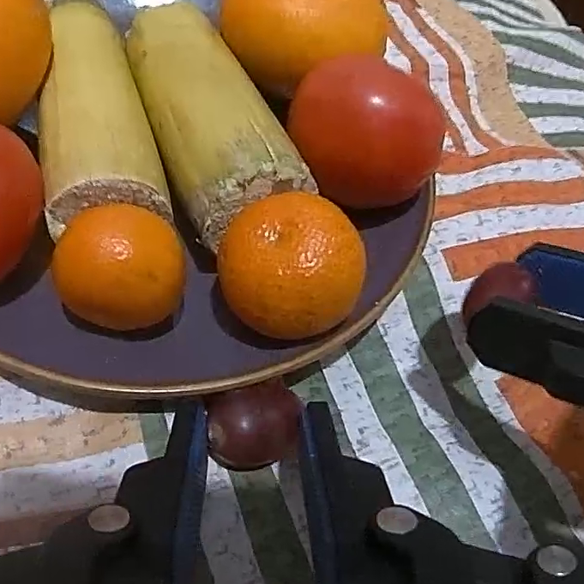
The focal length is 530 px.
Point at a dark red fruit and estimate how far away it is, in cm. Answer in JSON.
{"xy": [253, 438], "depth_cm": 11.9}
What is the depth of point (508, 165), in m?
0.210
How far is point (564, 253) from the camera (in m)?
0.130
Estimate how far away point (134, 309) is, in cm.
12.3
